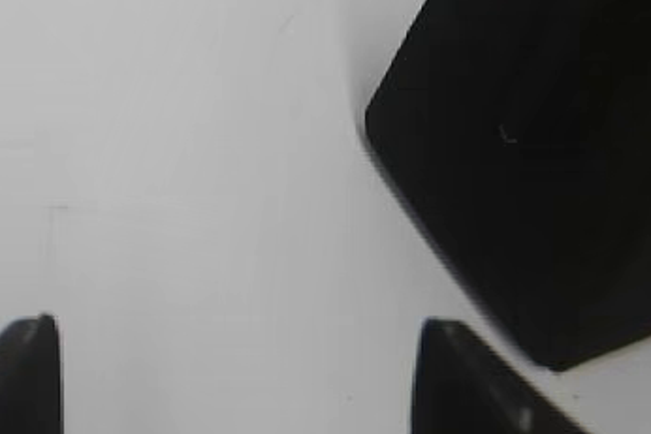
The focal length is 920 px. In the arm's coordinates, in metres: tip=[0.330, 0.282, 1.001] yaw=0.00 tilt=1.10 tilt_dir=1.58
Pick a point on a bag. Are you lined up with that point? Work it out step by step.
Bag: at (595, 93)
Where the gripper would land if lowered straight down: below the image
Gap right in the image ≈ 0.119 m
Gap up in the image ≈ 0.159 m
Image right, in the arm's axes = (cos(yaw), sin(yaw)) = (cos(0.00), sin(0.00)) = (1.000, 0.000)
Image up, in the arm's axes = (-sin(yaw), cos(yaw)) = (0.000, 1.000)
Move = gap right × image right + gap up × image up = 0.119 × (1.000, 0.000) + 0.159 × (0.000, 1.000) = (0.119, 0.159) m
Target = tip + move = (0.330, 0.282) + (0.119, 0.159) = (0.449, 0.441) m
Distance to move = √(0.119² + 0.159²) = 0.199 m
Lined up (within 0.02 m)? 0.199 ≥ 0.02, so no
